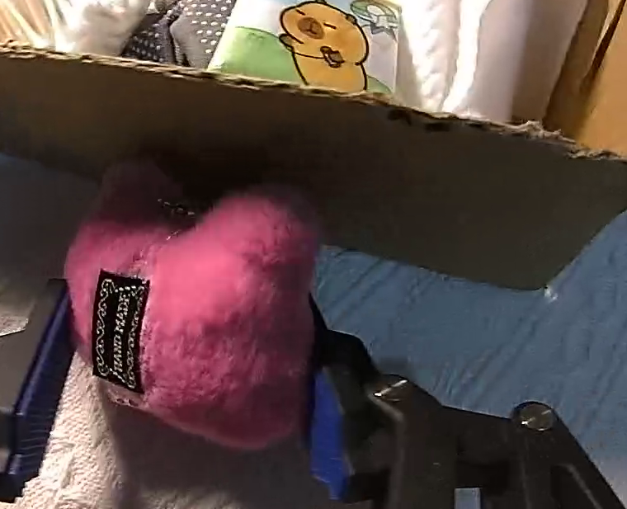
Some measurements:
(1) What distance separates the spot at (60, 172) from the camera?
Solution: 0.153 m
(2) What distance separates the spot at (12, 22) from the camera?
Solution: 0.116 m
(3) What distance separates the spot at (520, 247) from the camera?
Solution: 0.116 m
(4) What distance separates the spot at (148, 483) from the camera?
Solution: 0.114 m
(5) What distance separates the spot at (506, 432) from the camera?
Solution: 0.081 m
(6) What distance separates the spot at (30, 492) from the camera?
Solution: 0.108 m
